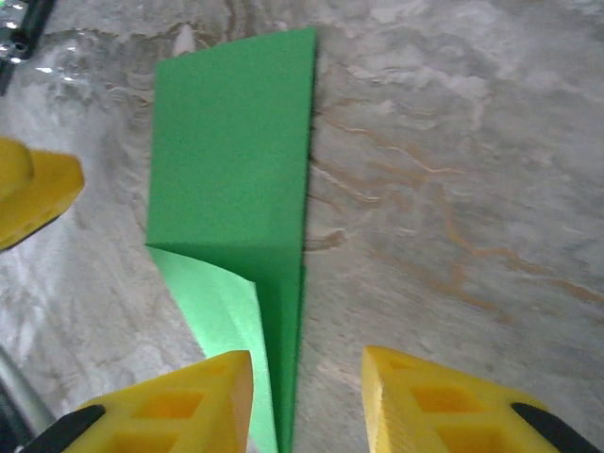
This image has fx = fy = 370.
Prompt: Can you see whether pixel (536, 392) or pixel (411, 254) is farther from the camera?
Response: Pixel (411, 254)

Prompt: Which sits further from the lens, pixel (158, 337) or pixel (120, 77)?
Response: Pixel (120, 77)

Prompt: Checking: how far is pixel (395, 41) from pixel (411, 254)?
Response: 7.5cm

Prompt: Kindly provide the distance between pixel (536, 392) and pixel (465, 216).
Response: 5.2cm

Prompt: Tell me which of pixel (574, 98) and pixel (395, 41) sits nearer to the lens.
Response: Pixel (574, 98)

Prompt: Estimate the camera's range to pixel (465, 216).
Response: 11.3cm

